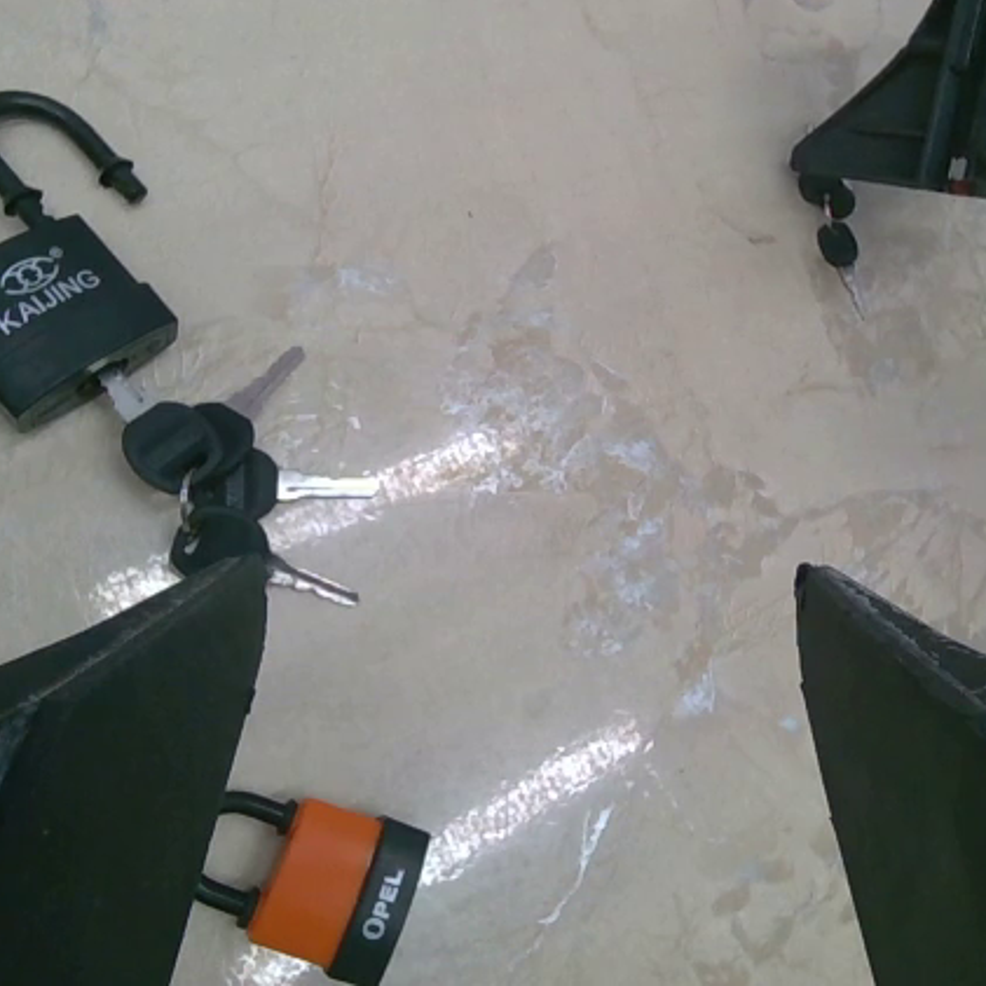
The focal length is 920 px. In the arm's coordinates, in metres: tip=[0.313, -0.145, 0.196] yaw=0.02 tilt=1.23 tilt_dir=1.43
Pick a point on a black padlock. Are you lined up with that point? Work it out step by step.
Black padlock: pixel (50, 319)
Where the gripper would land, going straight down: (313, 675)
Error right in the image ≈ -0.093 m
Error up in the image ≈ 0.097 m
Image right, in the arm's axes = (cos(yaw), sin(yaw)) = (cos(0.02), sin(0.02)) = (1.000, 0.020)
Image up, in the arm's axes = (-sin(yaw), cos(yaw)) = (-0.020, 1.000)
Move = error right · image right + error up · image up = -0.093 · (1.000, 0.020) + 0.097 · (-0.020, 1.000) = (-0.095, 0.095) m
Goal = tip + move = (0.313, -0.145) + (-0.095, 0.095) = (0.218, -0.050) m
Length of the move = √((-0.095)² + 0.095²) = 0.134 m
Lined up (within 0.02 m)? 0.134 ≥ 0.02, so no
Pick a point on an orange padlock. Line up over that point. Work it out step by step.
Orange padlock: pixel (317, 902)
Where the gripper would land, going straight down: (313, 675)
Error right in the image ≈ 0.004 m
Error up in the image ≈ -0.066 m
Image right, in the arm's axes = (cos(yaw), sin(yaw)) = (cos(0.02), sin(0.02)) = (1.000, 0.020)
Image up, in the arm's axes = (-sin(yaw), cos(yaw)) = (-0.020, 1.000)
Move = error right · image right + error up · image up = 0.004 · (1.000, 0.020) + (-0.066) · (-0.020, 1.000) = (0.005, -0.066) m
Goal = tip + move = (0.313, -0.145) + (0.005, -0.066) = (0.318, -0.211) m
Length of the move = √(0.005² + (-0.066)²) = 0.066 m
Lined up to begin with (within 0.02 m)? 0.066 ≥ 0.02, so no
